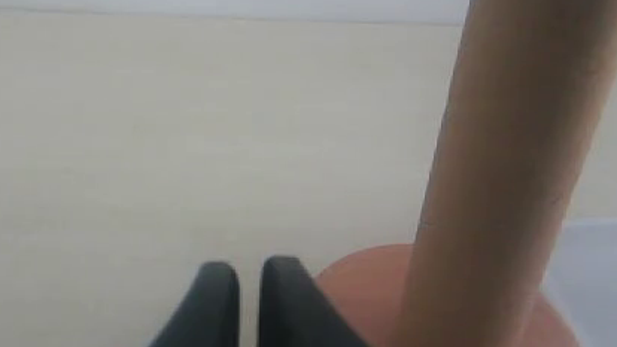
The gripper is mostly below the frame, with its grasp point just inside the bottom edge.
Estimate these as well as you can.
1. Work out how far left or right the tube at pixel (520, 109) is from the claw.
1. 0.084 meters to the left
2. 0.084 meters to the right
2. 0.084 meters to the right
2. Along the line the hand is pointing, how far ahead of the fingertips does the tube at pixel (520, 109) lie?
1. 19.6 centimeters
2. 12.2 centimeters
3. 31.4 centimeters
2. 12.2 centimeters
